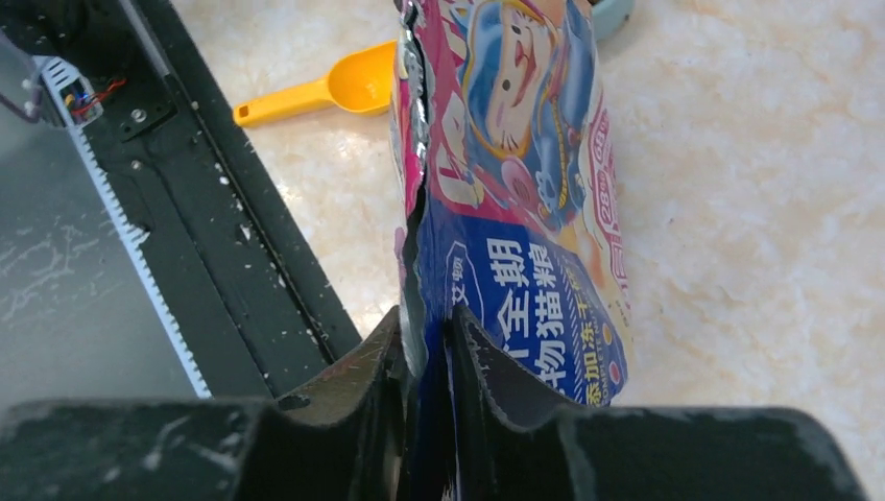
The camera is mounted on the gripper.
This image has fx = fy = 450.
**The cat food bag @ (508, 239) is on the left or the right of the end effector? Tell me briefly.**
From what I can see, right.

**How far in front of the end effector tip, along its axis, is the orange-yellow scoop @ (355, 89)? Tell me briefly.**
I'd say 32.7 centimetres.

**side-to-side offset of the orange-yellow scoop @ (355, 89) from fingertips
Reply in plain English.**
8.1 centimetres to the left to line up with the orange-yellow scoop @ (355, 89).

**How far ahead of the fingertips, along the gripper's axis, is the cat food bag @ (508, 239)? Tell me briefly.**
Close to 4.1 centimetres.

